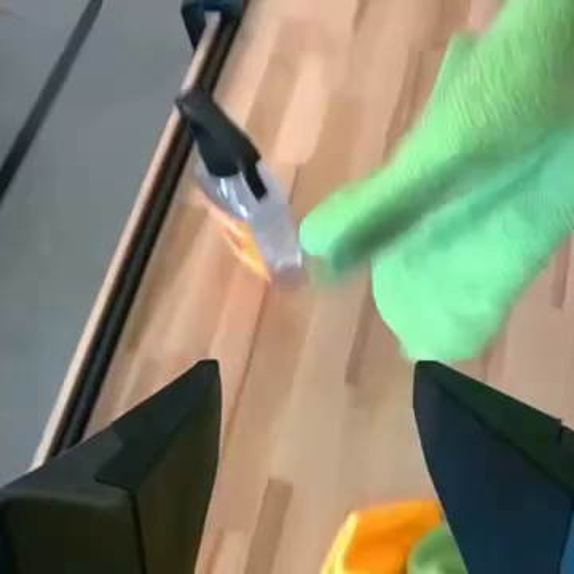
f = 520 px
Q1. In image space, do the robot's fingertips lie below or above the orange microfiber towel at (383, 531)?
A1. Above

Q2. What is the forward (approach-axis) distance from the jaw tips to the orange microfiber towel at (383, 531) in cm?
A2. Approximately 22.6 centimeters

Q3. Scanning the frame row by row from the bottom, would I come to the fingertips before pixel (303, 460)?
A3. No

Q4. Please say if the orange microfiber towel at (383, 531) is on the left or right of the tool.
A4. Right

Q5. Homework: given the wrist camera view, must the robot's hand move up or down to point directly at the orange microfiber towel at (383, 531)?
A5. Down

